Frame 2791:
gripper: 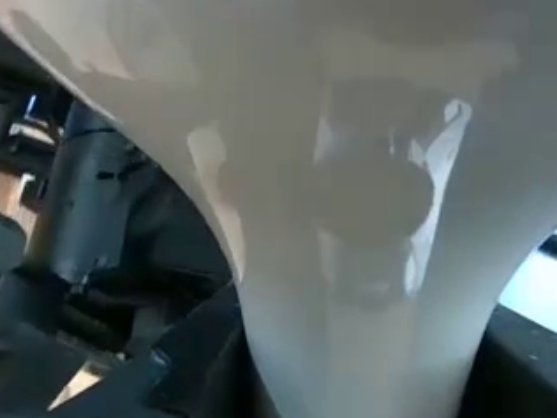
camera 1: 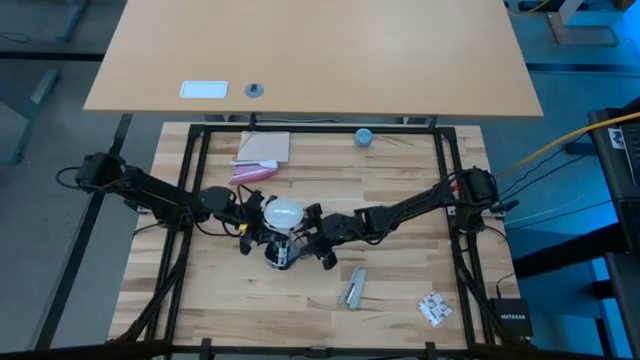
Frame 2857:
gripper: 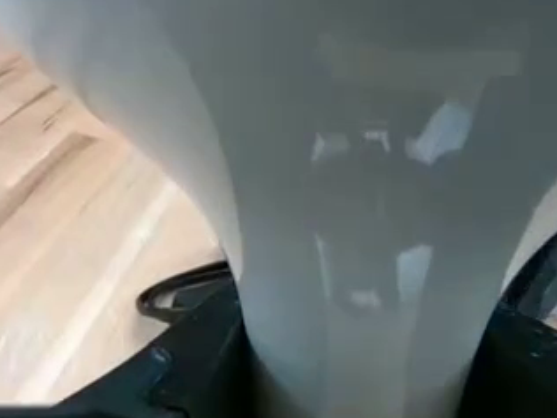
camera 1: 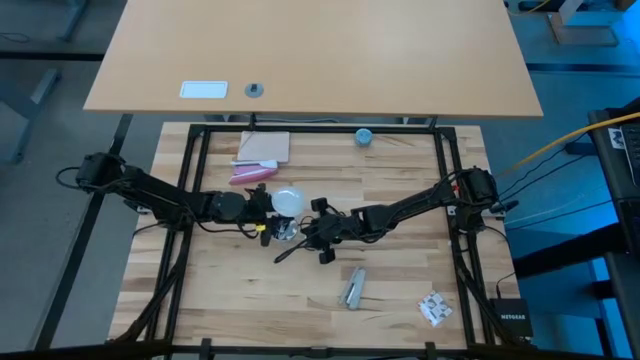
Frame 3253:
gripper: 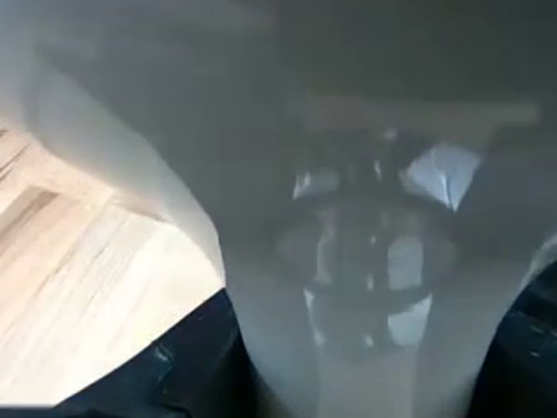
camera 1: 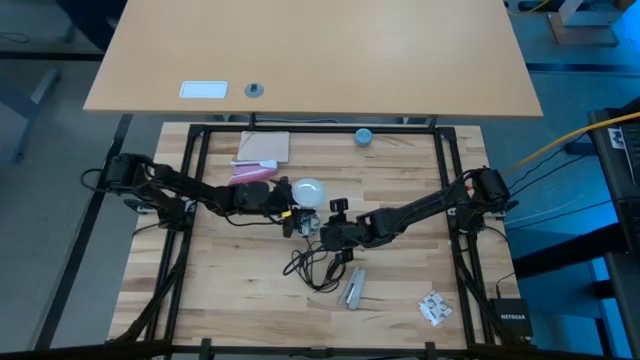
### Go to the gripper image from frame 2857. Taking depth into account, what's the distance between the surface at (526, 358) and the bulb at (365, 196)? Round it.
3 centimeters

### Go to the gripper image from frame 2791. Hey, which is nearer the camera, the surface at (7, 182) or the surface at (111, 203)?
the surface at (111, 203)

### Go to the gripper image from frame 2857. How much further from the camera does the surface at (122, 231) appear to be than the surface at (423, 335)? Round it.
24 centimeters

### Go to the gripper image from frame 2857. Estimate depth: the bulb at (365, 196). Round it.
6 centimeters

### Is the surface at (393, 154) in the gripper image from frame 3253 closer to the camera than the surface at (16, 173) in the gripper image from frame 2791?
yes

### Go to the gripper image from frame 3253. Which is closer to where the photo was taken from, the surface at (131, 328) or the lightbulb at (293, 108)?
the lightbulb at (293, 108)

